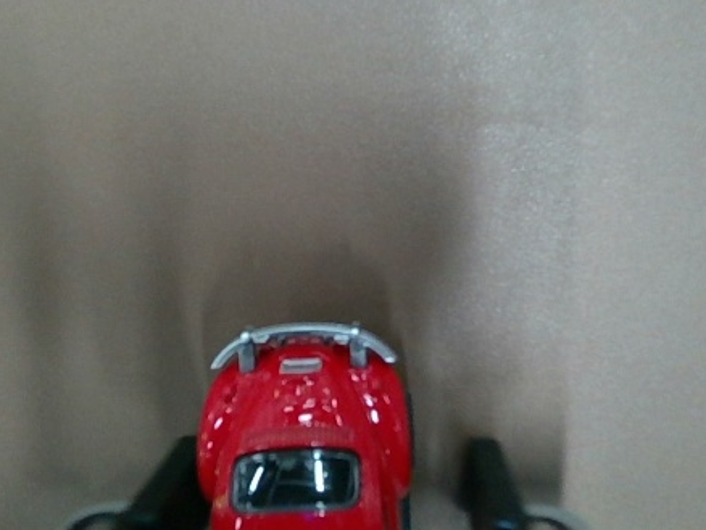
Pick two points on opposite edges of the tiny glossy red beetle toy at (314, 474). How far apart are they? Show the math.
True size ≈ 4.3 cm
Edge pixels: (199, 474), (410, 474)
Size in the image = 410 − 199 = 211 px
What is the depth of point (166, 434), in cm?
14.8
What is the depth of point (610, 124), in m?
0.140
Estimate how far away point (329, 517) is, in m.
0.112
